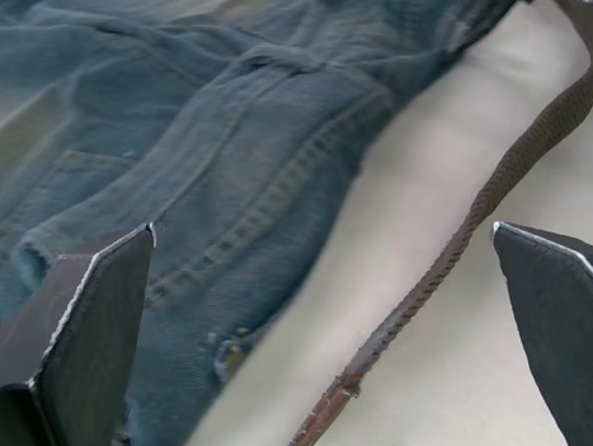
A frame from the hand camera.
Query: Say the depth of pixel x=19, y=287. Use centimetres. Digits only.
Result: 20.8
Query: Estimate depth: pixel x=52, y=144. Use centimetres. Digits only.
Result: 27.7
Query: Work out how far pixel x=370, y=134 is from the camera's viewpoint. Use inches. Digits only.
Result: 10.5
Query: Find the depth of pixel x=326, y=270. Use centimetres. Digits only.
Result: 21.7
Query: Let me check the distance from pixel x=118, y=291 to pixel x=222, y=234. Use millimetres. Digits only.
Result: 135
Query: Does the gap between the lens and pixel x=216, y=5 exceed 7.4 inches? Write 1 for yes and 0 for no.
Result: 1
